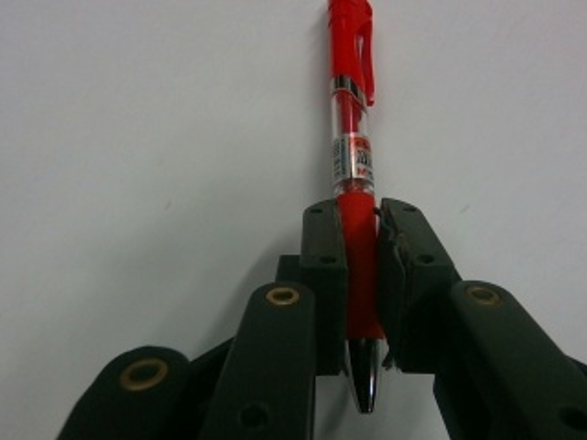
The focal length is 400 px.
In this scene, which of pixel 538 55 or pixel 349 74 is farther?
pixel 538 55

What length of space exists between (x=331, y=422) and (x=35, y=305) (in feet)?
0.29

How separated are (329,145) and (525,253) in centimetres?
7.0

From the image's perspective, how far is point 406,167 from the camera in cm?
12.9

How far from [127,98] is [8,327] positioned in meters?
0.08

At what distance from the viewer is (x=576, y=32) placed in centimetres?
15.2

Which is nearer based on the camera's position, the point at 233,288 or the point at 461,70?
the point at 233,288

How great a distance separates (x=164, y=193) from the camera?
12.9cm

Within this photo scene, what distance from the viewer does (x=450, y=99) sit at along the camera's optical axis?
5.50 inches

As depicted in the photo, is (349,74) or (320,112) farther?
(320,112)

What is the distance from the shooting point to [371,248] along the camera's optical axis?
0.298ft

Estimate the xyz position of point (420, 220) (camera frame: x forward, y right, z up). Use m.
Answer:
(0.086, 0.028, 0.000)

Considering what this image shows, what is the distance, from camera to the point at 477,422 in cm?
5.9

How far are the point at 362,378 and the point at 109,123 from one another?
0.387 feet

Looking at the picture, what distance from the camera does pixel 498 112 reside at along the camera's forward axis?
13.6 centimetres

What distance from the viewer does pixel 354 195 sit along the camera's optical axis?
0.10 m

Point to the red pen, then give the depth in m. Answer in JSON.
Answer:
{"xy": [356, 165], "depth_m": 0.098}

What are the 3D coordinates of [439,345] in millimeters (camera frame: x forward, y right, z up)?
(73, 28, -24)
